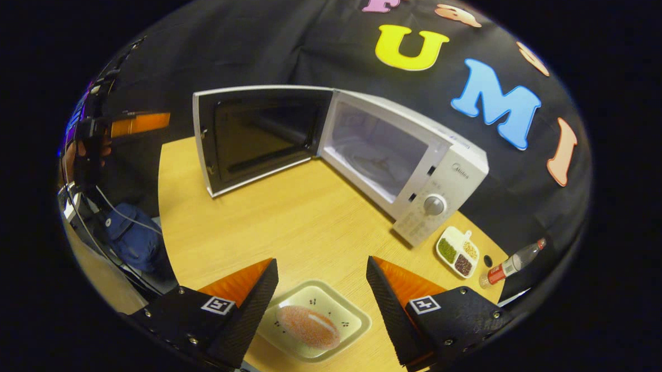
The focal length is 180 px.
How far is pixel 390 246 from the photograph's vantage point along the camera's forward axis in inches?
13.40

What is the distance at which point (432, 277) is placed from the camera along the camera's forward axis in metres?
0.288

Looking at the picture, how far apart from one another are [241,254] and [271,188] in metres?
0.192

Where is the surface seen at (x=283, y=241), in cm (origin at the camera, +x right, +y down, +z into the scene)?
(-8.4, 11.1, 29.6)

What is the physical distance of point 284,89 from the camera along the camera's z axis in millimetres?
305

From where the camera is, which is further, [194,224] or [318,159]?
[318,159]

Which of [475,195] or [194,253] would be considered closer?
[194,253]

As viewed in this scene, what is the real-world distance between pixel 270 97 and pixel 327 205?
0.289 m

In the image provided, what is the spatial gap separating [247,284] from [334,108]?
46.7cm

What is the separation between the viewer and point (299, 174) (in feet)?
1.542

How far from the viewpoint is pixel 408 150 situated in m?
0.342

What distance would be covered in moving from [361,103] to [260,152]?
10.36 inches

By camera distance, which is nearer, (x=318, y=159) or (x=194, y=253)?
(x=194, y=253)

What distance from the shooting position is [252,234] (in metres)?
0.290

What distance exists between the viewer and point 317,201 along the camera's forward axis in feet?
1.316

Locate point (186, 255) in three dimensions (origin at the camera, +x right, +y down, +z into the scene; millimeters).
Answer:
(-247, 136, 209)

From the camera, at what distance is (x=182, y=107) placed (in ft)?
2.012
